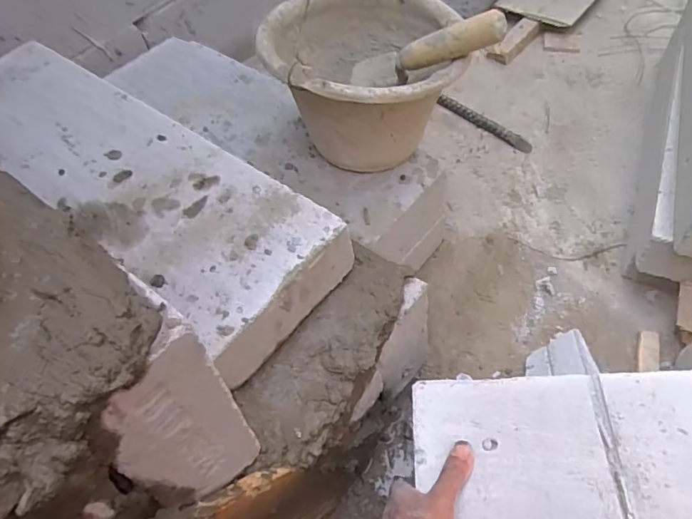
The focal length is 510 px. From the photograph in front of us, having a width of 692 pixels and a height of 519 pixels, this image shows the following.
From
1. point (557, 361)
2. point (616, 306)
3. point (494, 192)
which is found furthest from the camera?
point (494, 192)

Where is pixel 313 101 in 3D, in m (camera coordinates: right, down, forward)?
(-0.041, -0.205, 0.666)

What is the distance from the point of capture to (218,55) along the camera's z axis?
0.952 m

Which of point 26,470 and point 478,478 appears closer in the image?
point 26,470

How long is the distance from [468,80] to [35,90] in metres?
0.807

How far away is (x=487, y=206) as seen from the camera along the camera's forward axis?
893 mm

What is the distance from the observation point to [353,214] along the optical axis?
26.67 inches

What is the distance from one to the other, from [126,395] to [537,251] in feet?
2.319

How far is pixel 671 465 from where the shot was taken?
45.3cm

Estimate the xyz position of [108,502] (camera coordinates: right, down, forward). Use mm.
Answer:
(-133, 136, 295)

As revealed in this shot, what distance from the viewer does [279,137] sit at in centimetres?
79.6

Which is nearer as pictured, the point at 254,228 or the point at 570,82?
the point at 254,228

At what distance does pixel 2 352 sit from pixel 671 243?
684mm

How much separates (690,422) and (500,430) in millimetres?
181

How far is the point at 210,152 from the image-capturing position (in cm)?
59.0

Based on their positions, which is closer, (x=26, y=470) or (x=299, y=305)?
(x=26, y=470)

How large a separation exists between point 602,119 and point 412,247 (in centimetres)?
55.0

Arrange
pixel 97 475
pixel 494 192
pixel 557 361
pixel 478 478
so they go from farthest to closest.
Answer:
1. pixel 494 192
2. pixel 557 361
3. pixel 478 478
4. pixel 97 475

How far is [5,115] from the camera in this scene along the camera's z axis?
26.72 inches

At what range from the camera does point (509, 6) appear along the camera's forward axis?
1218mm

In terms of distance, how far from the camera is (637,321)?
28.77 inches

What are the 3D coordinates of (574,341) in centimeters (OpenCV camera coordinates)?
(29.9, 10.7, 64.8)

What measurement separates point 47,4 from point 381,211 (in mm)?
651
